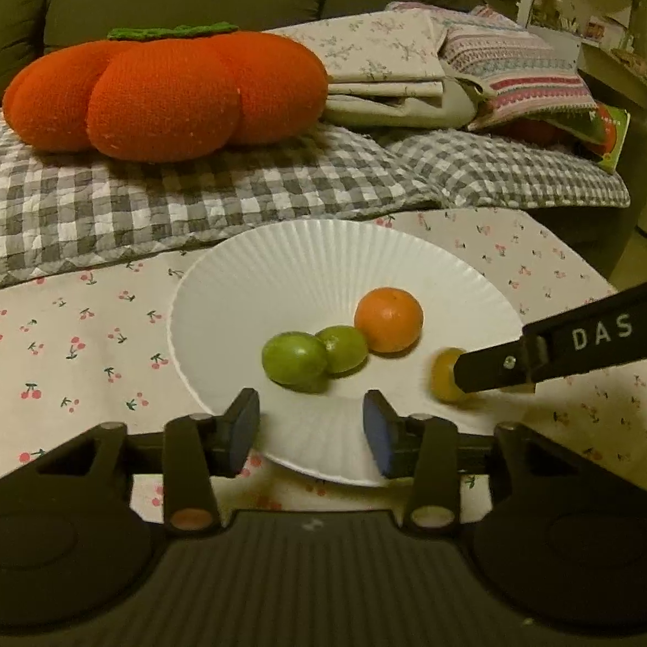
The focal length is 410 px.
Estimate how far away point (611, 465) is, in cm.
19.7
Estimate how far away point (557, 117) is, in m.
0.585
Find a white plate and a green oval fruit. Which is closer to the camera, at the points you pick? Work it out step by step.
White plate: at (303, 276), depth ≈ 28.3 cm
Green oval fruit: at (345, 343), depth ≈ 22.8 cm
Comparison: 22.8 < 28.3
Closer to the camera: green oval fruit
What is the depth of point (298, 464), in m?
0.150
